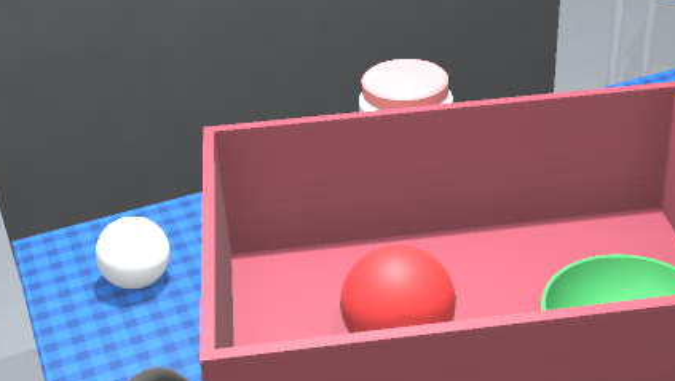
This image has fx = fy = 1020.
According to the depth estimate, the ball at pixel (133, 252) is 31 inches from the camera.
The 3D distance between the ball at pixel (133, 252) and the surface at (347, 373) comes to 10 inches.
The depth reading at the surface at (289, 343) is 23 inches.
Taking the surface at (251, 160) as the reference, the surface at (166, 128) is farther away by 19 inches.
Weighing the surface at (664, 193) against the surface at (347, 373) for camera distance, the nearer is the surface at (347, 373).
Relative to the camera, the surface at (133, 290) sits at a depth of 32 inches.
